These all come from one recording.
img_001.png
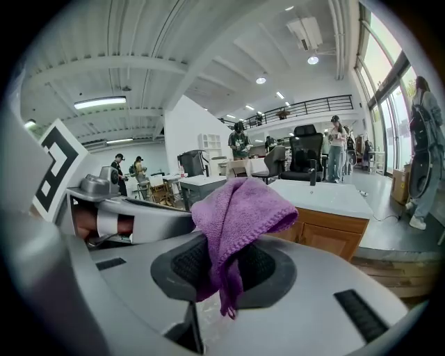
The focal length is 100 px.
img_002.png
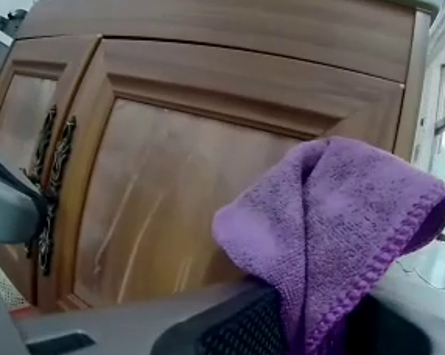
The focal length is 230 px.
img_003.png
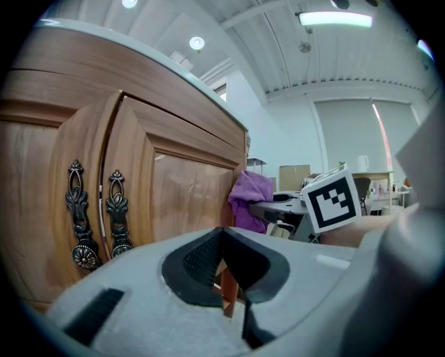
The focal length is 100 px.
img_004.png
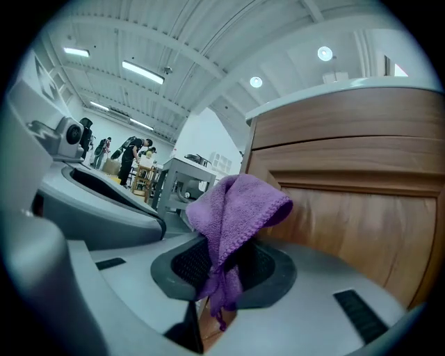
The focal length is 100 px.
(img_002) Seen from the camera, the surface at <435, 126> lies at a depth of 351.6 centimeters.
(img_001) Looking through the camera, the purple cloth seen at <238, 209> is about 9.4 centimeters away.
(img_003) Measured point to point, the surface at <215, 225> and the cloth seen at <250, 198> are 8.4 centimeters apart.
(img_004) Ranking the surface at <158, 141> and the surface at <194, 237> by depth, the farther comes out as the surface at <158, 141>.
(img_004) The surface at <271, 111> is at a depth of 14.4 centimeters.
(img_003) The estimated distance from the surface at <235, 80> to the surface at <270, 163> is 320.0 centimeters.
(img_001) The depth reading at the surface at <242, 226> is 7.9 centimeters.
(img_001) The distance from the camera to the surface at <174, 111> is 289.2 centimeters.
